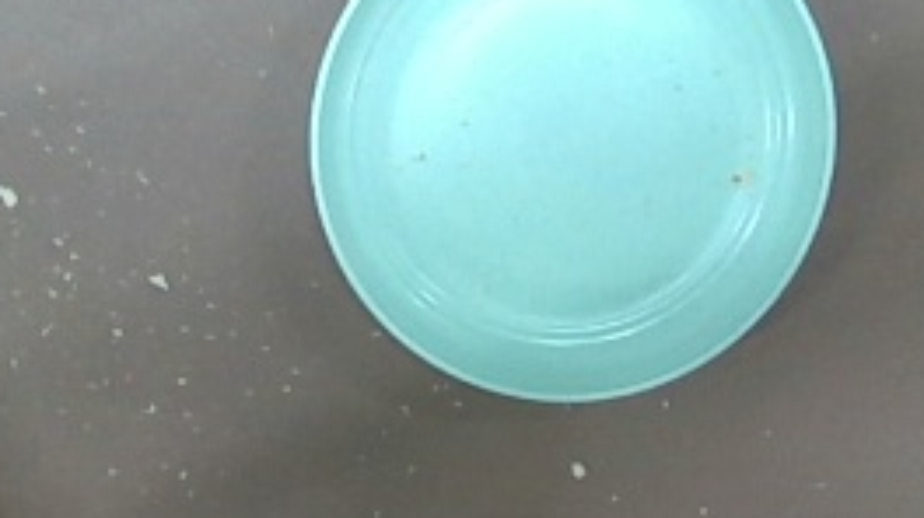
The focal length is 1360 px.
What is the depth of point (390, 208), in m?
0.525
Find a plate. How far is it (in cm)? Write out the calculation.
Pixel: (579, 106)
Edge pixels: (313, 136), (834, 136)
Size in pixels = 834 - 313 = 521 px
Real size ≈ 19.8 cm
Distance from the camera = focal length * real size / size in pixels = 1360 * 19.8 / 521 = 51.7 cm
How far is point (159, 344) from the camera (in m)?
0.542
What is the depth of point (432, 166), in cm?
52.4
